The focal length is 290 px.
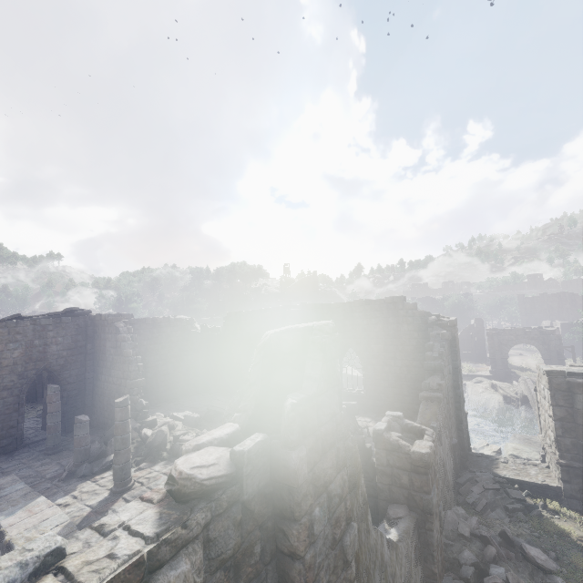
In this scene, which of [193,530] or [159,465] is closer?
[193,530]

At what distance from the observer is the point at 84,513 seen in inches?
379

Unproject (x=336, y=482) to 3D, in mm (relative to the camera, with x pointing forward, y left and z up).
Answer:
(3691, -571, -2417)

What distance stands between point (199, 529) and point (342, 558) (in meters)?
2.35

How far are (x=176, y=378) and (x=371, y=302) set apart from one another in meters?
16.8

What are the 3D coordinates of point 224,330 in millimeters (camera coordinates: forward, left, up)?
(25719, 5907, -3416)

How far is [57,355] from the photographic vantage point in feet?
57.7

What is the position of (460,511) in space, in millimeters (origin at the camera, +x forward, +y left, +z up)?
(10172, -5897, -7677)

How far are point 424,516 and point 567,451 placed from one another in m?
9.65

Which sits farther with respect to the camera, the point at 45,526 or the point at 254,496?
the point at 45,526

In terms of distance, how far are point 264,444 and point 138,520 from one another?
1.20 meters

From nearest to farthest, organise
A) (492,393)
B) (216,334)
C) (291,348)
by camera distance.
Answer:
(291,348)
(216,334)
(492,393)

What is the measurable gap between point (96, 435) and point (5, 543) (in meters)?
9.22

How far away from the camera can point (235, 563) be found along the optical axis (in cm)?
263

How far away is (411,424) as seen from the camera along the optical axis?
8.61 m

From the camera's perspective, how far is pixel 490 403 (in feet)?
105

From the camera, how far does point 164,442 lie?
1357cm

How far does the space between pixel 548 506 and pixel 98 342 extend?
24199 millimetres

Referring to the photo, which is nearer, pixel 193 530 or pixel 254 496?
pixel 193 530

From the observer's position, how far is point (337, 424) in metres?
3.89

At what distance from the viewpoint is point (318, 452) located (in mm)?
3406

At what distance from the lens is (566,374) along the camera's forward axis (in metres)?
12.4

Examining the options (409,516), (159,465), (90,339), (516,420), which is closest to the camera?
(409,516)
